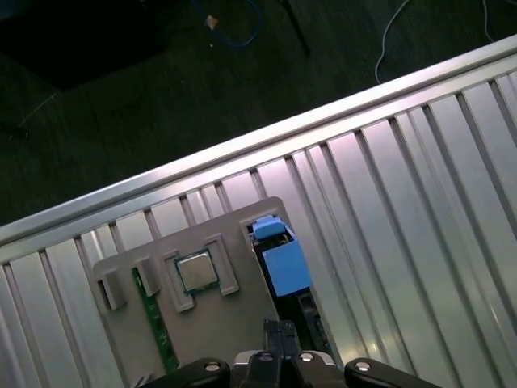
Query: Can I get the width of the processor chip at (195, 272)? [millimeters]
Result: 33 mm or so.
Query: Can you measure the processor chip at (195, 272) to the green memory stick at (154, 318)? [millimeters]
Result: My estimate is 57 mm.
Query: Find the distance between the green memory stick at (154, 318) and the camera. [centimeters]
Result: 30.3 cm or so.
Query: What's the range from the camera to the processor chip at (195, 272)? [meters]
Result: About 0.311 m from the camera.
